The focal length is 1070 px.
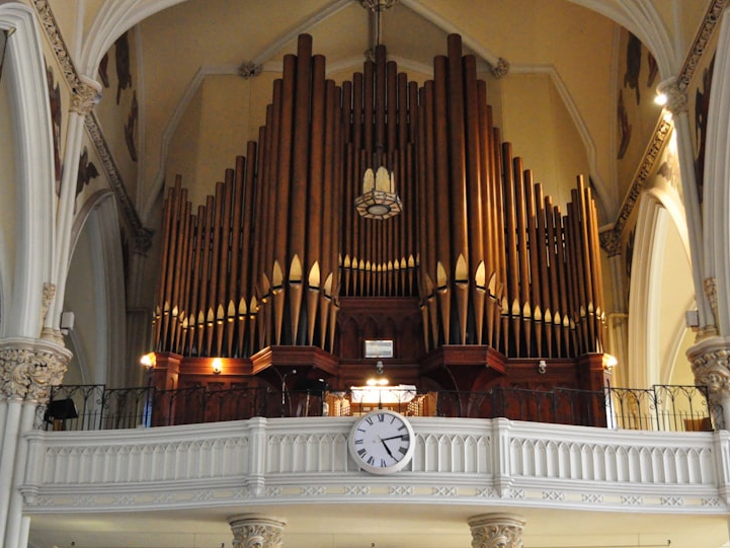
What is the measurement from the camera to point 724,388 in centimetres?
1263

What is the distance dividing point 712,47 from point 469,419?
542cm

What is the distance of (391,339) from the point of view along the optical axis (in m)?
15.5

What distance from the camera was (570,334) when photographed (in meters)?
15.2

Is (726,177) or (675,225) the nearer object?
(726,177)

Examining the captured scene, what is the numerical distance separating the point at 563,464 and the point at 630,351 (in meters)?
5.86

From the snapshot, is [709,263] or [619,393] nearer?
[709,263]

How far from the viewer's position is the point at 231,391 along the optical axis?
44.5ft

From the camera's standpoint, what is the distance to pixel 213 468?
1236 centimetres

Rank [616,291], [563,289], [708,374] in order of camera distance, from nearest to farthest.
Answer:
[708,374], [563,289], [616,291]

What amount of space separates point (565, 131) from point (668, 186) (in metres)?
3.92

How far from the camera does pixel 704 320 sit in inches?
516

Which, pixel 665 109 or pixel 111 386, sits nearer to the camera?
pixel 665 109

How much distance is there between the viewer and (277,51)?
63.1ft

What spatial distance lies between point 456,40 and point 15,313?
7921mm

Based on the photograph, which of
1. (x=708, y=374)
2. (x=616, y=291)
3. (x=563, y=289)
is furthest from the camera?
(x=616, y=291)

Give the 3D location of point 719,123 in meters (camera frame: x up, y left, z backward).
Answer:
(1.83, -4.29, -12.86)

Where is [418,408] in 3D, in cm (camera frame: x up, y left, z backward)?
(-181, -72, -1437)

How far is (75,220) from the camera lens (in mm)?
15030

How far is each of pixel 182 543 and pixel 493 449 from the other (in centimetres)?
469

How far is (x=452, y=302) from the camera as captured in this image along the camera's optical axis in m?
14.6

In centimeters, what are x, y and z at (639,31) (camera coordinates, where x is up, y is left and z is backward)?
(331, -375, -1456)

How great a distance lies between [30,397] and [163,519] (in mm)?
2196
